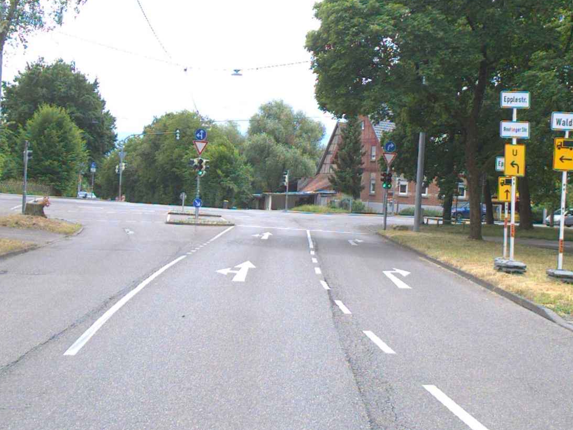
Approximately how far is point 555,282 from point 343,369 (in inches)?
335

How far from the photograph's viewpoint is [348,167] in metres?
78.4

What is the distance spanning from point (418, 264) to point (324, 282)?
674 cm

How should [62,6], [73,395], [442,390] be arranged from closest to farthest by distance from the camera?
[73,395], [442,390], [62,6]

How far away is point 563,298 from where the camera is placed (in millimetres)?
13509

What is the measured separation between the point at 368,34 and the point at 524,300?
53.7 feet

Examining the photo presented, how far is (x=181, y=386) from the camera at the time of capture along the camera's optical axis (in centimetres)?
699

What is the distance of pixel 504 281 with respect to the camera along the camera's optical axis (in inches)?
631

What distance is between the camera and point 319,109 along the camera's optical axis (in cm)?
3582

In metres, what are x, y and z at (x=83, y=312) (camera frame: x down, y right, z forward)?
(1.21, -2.66, 11.05)

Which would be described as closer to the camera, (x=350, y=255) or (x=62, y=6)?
(x=62, y=6)

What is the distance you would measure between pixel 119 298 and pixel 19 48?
11.2 metres

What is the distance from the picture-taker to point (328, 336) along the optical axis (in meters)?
9.73

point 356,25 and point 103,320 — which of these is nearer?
point 103,320

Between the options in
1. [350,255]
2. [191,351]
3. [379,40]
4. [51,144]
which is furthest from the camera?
[51,144]

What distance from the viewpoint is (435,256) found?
951 inches

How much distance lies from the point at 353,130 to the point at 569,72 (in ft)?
151

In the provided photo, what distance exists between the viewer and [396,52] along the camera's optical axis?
1174 inches

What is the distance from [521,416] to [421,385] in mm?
1250

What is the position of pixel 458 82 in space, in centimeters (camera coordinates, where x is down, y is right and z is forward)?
(-538, 729, 3604)

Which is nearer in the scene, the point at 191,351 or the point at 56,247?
the point at 191,351

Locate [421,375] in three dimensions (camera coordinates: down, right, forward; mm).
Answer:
(1392, 1229, 7758)

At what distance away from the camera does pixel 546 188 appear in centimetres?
5838
